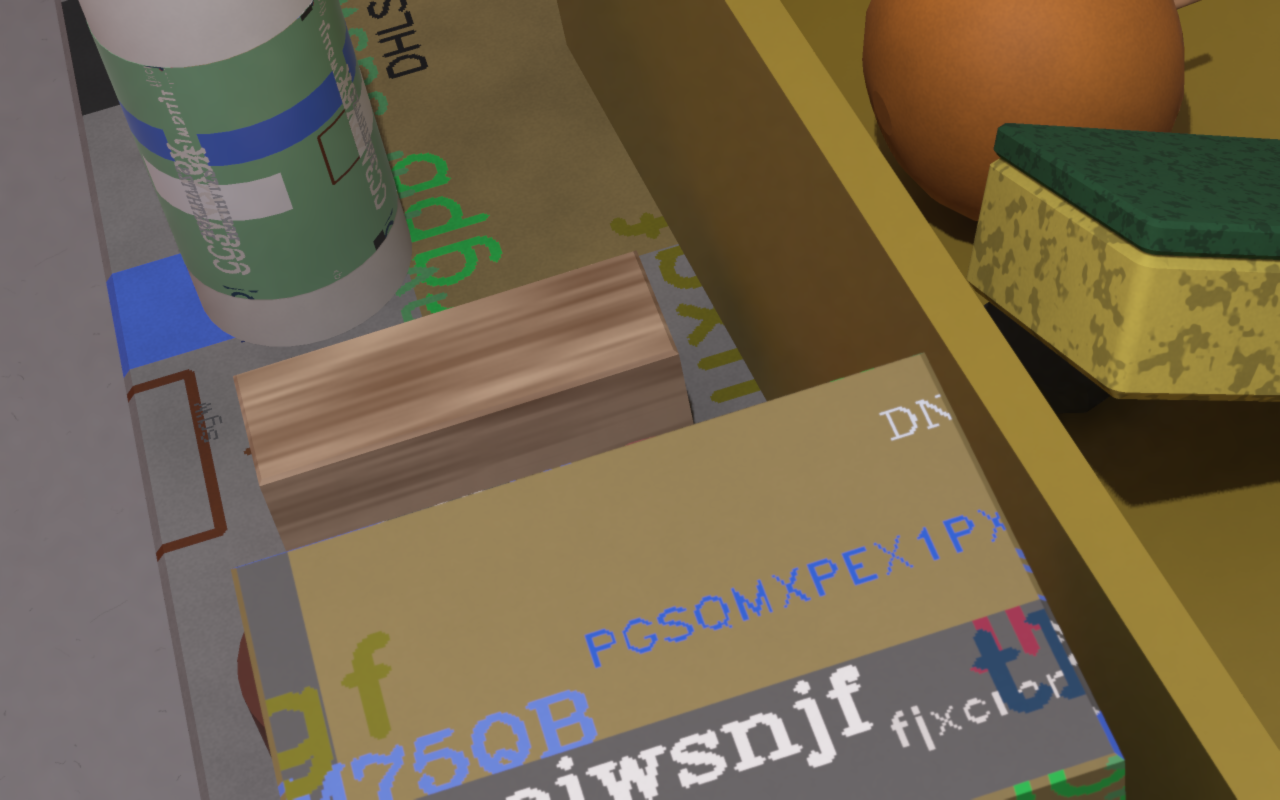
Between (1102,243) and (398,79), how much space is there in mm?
222

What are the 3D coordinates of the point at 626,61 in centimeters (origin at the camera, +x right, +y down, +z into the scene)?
(-0.3, -7.0, 54.2)

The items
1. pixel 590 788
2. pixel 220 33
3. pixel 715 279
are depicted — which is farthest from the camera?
pixel 715 279

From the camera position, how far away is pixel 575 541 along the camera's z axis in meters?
0.312

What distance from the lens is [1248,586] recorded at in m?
0.480

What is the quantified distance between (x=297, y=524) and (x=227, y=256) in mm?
66

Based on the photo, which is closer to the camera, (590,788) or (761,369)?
(590,788)

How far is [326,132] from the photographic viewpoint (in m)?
0.526

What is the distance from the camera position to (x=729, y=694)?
0.295 m

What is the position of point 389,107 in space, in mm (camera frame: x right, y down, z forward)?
(-58, -68, 607)

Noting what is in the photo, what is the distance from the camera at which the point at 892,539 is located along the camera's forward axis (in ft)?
1.002

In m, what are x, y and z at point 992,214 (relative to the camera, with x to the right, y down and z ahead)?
(0.065, -0.034, 0.479)

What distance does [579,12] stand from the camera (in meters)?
0.577

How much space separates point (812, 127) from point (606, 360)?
110 millimetres

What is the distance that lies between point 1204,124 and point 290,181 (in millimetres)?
195

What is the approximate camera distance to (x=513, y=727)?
0.971ft

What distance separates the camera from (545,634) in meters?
0.304

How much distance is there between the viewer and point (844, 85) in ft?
1.918

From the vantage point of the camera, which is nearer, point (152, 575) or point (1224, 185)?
point (1224, 185)

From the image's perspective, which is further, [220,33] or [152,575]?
[152,575]

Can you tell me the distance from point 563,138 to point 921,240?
0.215m

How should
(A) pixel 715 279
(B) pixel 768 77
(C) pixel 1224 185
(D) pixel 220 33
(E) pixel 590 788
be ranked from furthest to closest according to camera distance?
(A) pixel 715 279, (D) pixel 220 33, (C) pixel 1224 185, (B) pixel 768 77, (E) pixel 590 788

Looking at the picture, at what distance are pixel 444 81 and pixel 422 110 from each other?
1.0cm
